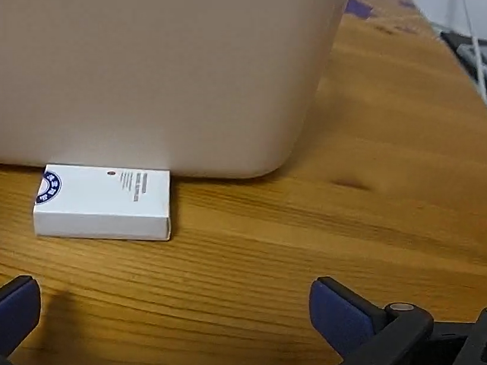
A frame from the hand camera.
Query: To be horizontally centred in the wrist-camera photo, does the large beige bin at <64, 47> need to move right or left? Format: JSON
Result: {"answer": "right"}
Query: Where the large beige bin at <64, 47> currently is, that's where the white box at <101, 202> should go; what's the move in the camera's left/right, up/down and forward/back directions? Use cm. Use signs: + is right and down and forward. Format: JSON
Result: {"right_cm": -0.9, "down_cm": -5.8, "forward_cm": -3.0}
